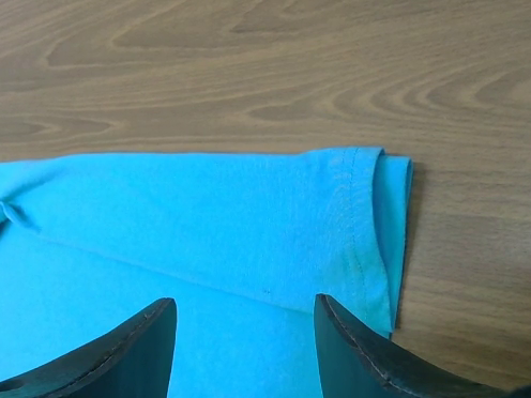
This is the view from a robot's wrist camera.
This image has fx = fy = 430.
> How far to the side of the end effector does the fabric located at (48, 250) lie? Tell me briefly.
For the fabric located at (48, 250): 18.5cm left.
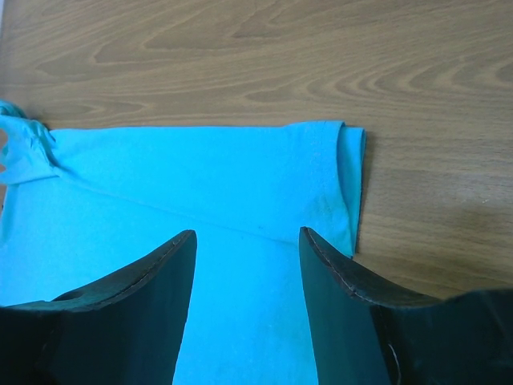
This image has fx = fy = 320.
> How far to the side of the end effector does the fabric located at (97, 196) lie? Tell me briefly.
For the fabric: 19.1cm left.
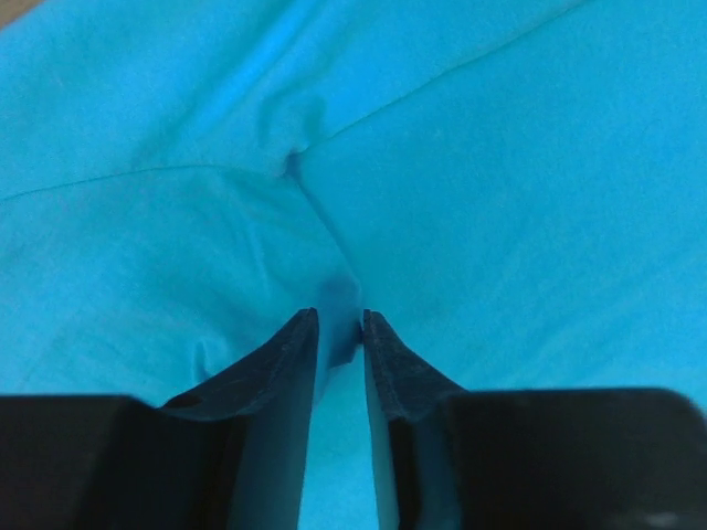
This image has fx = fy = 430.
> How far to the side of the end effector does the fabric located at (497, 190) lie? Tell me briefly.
For the fabric: 5.5cm right.
